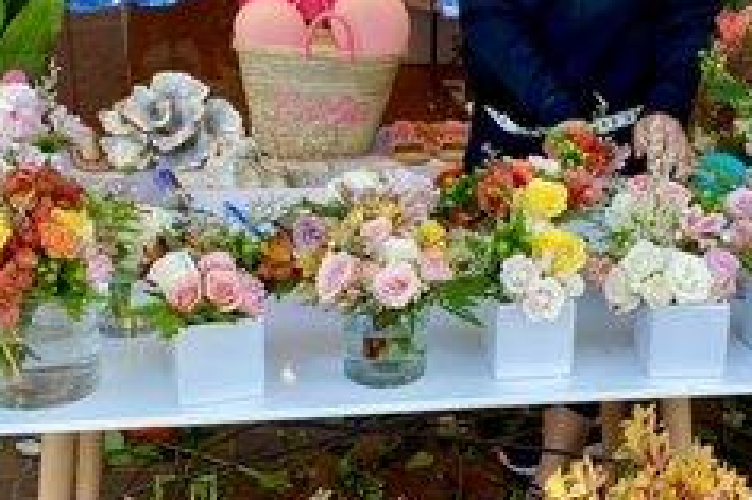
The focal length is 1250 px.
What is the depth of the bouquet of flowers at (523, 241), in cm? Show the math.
Opposite edges: (526, 162), (526, 319)
Actual span ~ 19.3 cm
Apparent span = 319 - 162 = 157 px
Depth = focal length * actual span / apparent span = 1250 * 19.3 / 157 = 153.7 cm
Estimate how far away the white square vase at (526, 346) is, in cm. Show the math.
Opposite edges: (485, 341), (574, 341)
Actual span ~ 11.1 cm
Apparent span = 574 - 485 = 89 px
Depth = focal length * actual span / apparent span = 1250 * 11.1 / 89 = 155.9 cm
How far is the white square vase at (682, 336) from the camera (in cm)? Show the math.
Opposite edges: (634, 337), (729, 337)
Actual span ~ 12.1 cm
Apparent span = 729 - 634 = 95 px
Depth = focal length * actual span / apparent span = 1250 * 12.1 / 95 = 159.2 cm
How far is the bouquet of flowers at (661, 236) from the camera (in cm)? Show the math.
Opposite edges: (603, 271), (738, 271)
Actual span ~ 17.3 cm
Apparent span = 738 - 603 = 135 px
Depth = focal length * actual span / apparent span = 1250 * 17.3 / 135 = 160.2 cm
